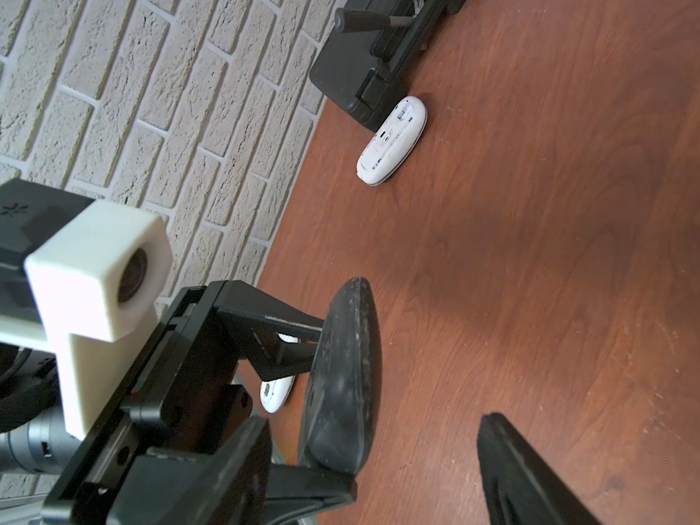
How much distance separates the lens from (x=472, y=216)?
0.30m

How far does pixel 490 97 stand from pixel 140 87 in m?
0.51

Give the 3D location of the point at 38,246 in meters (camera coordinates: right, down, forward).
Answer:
(-0.095, -0.005, 0.109)

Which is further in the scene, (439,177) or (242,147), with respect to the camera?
(242,147)

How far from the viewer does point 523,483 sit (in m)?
0.07

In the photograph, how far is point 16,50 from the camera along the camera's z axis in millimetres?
447

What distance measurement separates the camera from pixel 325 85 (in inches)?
18.12

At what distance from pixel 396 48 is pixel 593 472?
17.97 inches

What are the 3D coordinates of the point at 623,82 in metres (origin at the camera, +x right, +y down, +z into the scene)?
(0.207, -0.127, 0.228)

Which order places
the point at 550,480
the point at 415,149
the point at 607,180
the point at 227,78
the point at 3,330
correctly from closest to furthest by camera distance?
the point at 550,480 < the point at 3,330 < the point at 607,180 < the point at 415,149 < the point at 227,78

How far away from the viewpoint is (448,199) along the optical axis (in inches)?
12.86

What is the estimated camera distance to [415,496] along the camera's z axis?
28.0 cm

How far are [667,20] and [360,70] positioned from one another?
30.1 cm

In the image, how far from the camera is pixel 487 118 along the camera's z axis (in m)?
0.31

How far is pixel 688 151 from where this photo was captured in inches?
7.51

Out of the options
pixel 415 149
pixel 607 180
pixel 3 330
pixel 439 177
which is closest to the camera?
pixel 3 330

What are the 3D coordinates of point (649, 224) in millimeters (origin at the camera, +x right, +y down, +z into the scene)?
(195, -23, 199)

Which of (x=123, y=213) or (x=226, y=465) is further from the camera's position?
(x=123, y=213)

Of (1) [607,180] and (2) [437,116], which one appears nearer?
(1) [607,180]

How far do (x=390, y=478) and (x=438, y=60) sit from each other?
0.43 m

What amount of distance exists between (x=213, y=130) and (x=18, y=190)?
518 millimetres

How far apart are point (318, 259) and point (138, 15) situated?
0.43 m

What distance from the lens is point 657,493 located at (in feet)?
0.56
